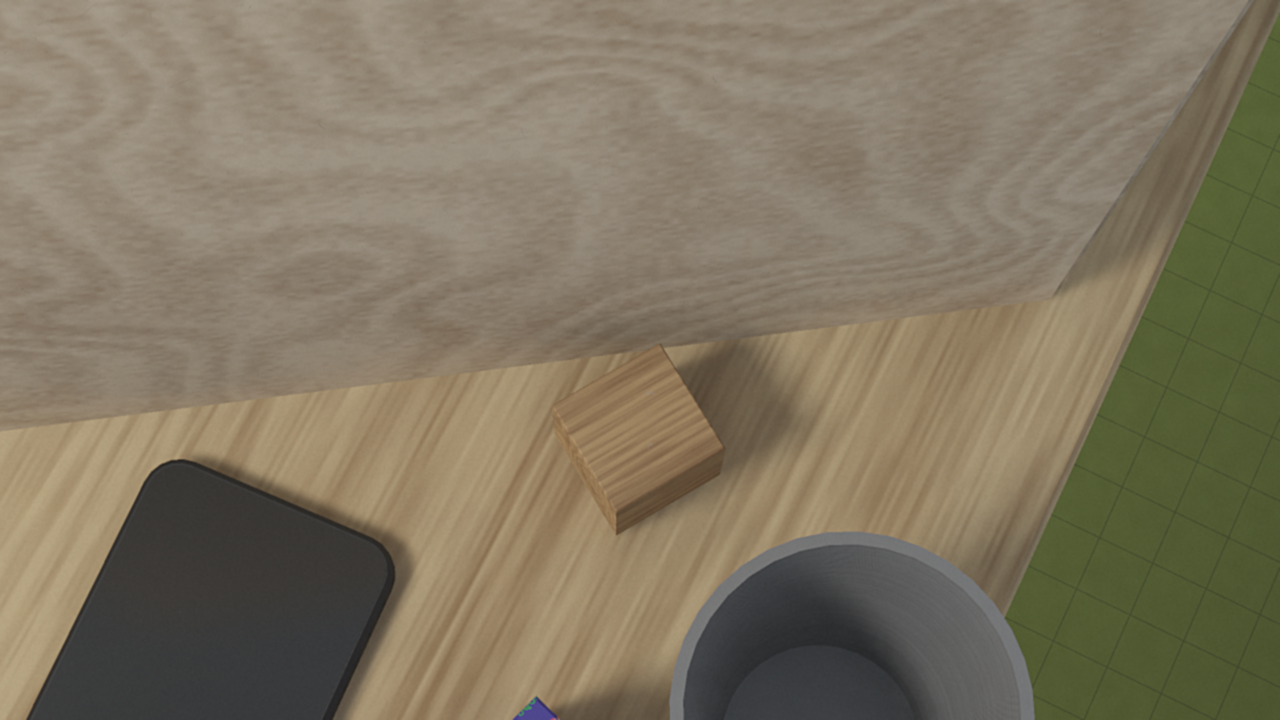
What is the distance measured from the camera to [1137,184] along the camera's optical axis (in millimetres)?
611

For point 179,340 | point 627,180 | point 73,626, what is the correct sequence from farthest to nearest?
point 73,626 > point 179,340 > point 627,180

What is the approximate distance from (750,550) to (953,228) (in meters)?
0.109

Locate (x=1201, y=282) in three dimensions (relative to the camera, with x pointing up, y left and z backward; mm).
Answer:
(47, -342, -1340)

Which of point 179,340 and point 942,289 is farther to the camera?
point 942,289

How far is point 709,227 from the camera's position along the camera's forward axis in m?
0.502

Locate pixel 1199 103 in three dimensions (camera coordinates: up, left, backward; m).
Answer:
(0.072, -0.157, -0.618)

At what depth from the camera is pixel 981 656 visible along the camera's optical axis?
1.671ft

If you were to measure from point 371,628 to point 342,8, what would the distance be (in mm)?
243

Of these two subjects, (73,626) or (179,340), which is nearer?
(179,340)

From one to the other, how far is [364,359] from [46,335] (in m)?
0.087

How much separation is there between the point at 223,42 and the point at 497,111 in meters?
0.064

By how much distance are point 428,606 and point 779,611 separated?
0.099m

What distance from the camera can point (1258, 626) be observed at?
1285 millimetres

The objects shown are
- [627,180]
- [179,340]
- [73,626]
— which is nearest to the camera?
[627,180]

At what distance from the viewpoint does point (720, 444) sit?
557 mm

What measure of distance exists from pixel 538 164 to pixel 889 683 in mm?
194

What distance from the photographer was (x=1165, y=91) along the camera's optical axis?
0.455 metres

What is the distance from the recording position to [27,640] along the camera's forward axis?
575mm

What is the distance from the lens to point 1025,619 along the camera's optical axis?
1.285 m

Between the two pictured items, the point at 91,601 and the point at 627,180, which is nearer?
the point at 627,180

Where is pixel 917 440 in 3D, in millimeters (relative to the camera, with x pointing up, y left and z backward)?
(-22, -75, -591)

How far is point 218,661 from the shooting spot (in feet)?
1.856
